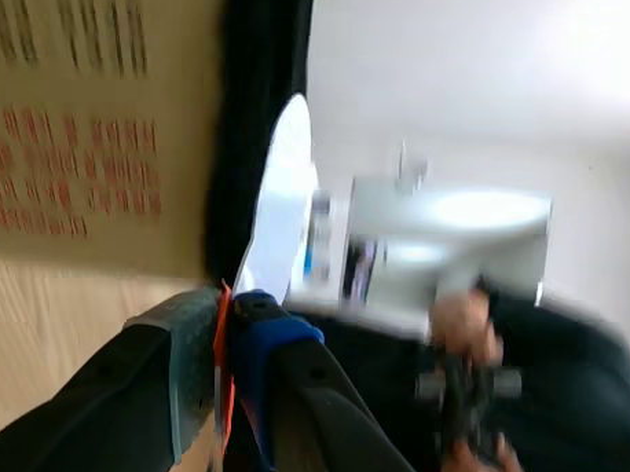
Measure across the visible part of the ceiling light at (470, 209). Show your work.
Actual size ≈ 56.0 cm
Edges: (427, 209), (549, 209)
Size in pixels = 549 - 427 = 122 px
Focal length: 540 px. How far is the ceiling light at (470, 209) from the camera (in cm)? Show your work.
Distance = focal length · actual size / size in pixels = 540 · 56.0 / 122 = 247.9 cm
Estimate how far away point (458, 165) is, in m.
2.468
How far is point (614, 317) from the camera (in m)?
2.371
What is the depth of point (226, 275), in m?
0.143
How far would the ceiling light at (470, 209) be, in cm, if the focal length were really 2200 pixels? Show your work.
Distance = focal length · actual size / size in pixels = 2200 · 56.0 / 122 = 1009.8 cm
